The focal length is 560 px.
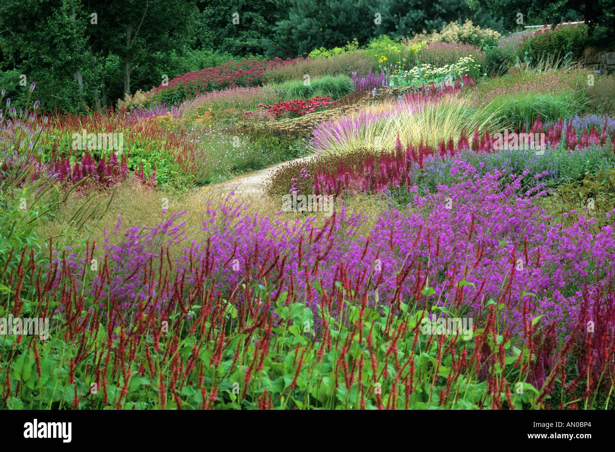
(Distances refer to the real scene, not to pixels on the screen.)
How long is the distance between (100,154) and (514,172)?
18.2ft

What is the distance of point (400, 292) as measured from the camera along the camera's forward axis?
2400 mm

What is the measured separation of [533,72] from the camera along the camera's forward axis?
13.7 meters

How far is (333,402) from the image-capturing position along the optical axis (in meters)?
2.08

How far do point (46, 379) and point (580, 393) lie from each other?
7.39 feet

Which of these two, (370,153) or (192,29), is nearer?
(370,153)

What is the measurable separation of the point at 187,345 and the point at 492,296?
1.70m

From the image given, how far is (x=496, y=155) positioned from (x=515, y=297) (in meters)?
3.50

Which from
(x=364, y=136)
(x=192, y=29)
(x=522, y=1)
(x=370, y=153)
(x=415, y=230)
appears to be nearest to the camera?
(x=415, y=230)

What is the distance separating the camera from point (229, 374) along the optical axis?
89.2 inches

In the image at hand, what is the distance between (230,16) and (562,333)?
1206 inches

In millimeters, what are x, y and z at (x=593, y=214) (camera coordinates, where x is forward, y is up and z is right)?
(4789, 98, 2426)

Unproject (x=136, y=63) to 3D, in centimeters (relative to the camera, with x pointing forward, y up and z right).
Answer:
(2439, 701, -740)

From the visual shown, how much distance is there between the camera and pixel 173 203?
578 centimetres

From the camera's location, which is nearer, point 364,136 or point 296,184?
point 296,184

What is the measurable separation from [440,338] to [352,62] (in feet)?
63.6

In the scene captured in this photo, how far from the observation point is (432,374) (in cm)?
245

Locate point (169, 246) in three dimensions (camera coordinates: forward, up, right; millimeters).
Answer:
(3807, -139, -931)

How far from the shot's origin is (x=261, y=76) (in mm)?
20781

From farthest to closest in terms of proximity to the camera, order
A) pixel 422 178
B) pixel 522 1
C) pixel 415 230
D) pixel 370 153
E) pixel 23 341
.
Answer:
pixel 522 1 → pixel 370 153 → pixel 422 178 → pixel 415 230 → pixel 23 341

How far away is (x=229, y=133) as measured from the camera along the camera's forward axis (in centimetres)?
1195

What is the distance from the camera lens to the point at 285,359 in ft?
7.13

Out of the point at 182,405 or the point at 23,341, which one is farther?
the point at 23,341
